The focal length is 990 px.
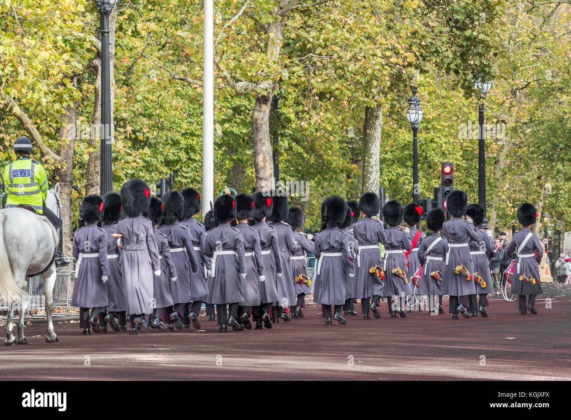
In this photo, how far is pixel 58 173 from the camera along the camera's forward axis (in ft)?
90.4

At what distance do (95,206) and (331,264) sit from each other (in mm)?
3953

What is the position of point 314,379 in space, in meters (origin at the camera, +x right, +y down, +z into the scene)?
(0.25, 1.47, 8.62)

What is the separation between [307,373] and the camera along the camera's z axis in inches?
356

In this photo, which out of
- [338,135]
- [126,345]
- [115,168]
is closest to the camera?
[126,345]

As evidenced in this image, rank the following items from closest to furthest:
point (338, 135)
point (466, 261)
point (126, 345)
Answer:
point (126, 345), point (466, 261), point (338, 135)

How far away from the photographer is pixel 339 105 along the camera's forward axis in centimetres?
3475

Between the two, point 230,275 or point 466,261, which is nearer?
point 230,275

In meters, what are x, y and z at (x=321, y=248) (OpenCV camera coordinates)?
(0.60, 0.64, 16.50)

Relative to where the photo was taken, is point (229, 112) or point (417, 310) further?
point (229, 112)

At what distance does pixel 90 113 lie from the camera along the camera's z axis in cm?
3425

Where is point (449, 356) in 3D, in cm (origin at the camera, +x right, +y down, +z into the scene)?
(177, 158, 1067)

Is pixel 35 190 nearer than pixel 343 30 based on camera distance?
Yes

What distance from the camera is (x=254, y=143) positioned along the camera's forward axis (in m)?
25.6

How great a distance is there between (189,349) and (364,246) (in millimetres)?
7040

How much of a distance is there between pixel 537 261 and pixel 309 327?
5.65m

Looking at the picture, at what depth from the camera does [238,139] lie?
40.0 meters

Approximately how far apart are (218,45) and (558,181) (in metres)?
27.8

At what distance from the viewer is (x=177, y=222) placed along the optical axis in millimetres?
15758

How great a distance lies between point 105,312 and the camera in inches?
598

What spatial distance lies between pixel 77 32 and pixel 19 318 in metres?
11.1

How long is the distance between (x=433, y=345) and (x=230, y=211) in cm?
409

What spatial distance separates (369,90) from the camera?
26266 millimetres
